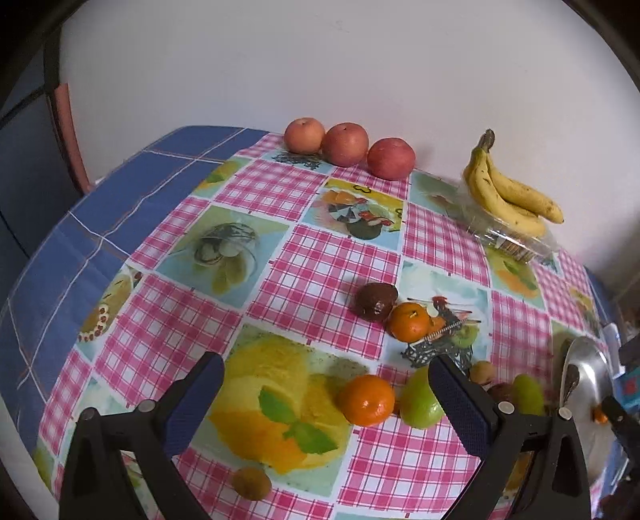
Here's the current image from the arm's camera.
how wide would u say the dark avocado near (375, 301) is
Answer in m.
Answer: about 0.034 meters
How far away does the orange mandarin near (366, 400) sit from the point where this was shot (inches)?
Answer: about 5.8 inches
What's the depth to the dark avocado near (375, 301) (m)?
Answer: about 0.195 meters
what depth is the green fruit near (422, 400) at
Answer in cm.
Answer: about 14.7 centimeters
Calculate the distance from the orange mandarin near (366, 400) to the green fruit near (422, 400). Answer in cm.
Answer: about 4.1 centimeters
